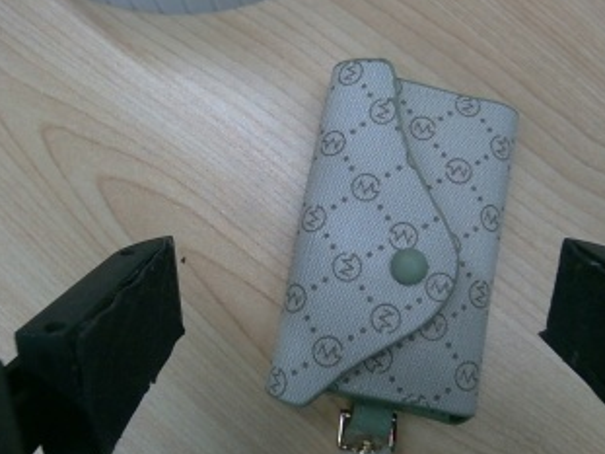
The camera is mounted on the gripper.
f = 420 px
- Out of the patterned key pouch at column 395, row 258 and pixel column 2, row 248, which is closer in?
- The patterned key pouch at column 395, row 258
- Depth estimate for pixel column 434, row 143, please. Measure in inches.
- 5.2 in
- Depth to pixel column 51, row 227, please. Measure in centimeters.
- 14.9 cm
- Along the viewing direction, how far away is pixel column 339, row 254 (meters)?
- 0.121 m
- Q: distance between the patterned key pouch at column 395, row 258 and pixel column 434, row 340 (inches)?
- 1.1 in
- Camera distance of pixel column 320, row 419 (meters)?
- 0.137 m
